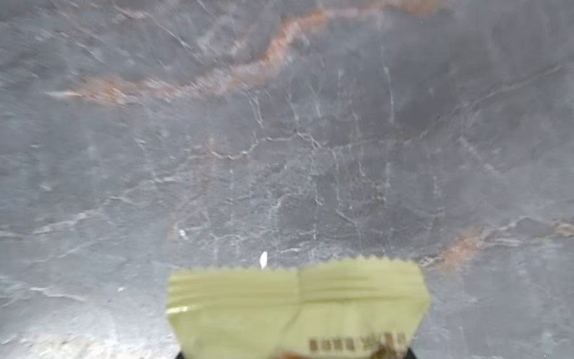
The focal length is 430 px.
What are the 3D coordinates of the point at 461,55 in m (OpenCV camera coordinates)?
(0.074, -0.050, 0.176)

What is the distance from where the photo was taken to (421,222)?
0.187m

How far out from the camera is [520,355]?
0.643 feet

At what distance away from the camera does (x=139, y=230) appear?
0.189 m

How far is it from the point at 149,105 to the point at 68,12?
49 millimetres

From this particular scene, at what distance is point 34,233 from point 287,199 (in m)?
0.110

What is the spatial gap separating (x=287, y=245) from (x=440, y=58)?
0.099m

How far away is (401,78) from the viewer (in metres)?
0.177

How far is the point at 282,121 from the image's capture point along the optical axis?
18.1 cm

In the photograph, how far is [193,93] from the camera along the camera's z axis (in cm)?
17.9

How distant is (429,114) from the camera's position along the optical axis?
0.180 meters

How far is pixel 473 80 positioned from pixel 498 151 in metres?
0.031

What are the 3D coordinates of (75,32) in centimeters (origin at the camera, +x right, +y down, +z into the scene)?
(-8.9, -5.9, 17.6)

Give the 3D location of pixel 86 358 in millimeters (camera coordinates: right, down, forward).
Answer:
(-87, 71, 198)

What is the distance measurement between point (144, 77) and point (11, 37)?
0.190 ft

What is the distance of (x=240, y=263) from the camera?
0.625 ft

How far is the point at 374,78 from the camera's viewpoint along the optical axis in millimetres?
178
